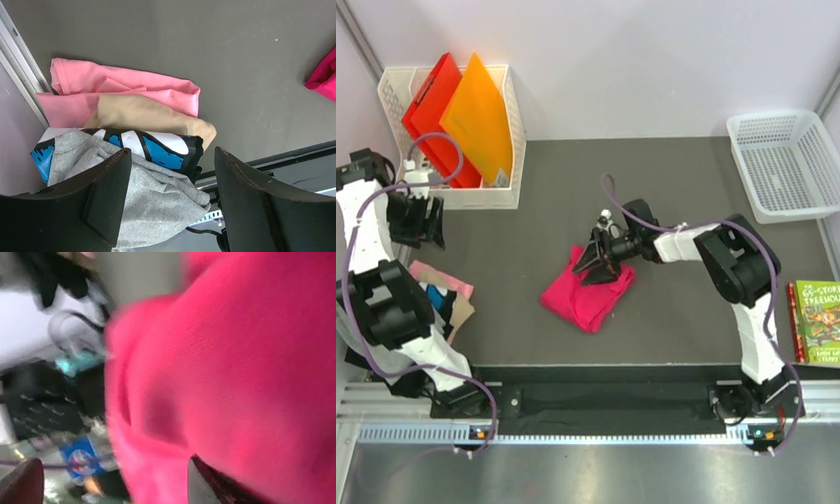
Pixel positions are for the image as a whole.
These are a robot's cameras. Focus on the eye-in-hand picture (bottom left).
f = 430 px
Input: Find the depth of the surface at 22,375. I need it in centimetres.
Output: 45.0 centimetres.
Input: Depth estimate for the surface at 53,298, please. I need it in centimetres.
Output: 50.2 centimetres.
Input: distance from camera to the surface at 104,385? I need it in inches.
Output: 18.2 inches.
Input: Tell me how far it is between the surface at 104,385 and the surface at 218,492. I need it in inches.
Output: 14.3 inches.
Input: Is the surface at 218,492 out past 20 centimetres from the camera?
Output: No.
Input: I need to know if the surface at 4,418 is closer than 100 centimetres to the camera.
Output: Yes.
